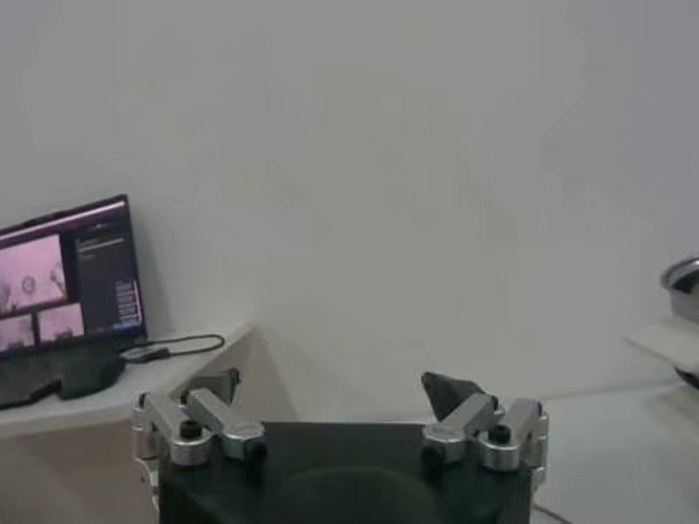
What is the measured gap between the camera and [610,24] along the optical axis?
661 mm

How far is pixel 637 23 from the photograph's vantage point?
25.75 inches

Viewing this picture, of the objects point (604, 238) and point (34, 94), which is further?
point (34, 94)

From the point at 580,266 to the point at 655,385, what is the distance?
193 mm

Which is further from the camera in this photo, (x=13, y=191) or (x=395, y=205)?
(x=13, y=191)

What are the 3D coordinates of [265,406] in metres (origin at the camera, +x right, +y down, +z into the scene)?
(-0.148, 0.252, 0.807)

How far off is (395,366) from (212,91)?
54.8 cm

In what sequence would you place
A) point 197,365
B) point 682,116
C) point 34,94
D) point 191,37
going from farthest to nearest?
point 34,94 → point 191,37 → point 682,116 → point 197,365

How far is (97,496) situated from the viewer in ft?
2.870

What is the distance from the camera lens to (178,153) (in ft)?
2.624

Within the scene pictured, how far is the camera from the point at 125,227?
79.7cm

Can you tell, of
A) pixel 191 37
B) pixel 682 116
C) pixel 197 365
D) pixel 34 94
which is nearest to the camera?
pixel 197 365

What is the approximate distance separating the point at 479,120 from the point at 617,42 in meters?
0.201

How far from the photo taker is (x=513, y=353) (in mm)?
725

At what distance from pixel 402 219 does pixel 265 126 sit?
0.896ft

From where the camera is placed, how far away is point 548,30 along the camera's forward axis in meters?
0.675

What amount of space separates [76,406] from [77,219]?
0.447 m

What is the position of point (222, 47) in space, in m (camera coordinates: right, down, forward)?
(-0.212, -0.357, 0.766)

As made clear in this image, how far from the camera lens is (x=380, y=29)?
0.716 metres

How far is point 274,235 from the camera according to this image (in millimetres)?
780

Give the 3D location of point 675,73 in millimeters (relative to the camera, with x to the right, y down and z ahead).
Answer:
(432, -251, 654)

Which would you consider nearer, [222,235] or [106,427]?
[222,235]

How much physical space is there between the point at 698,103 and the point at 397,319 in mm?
500
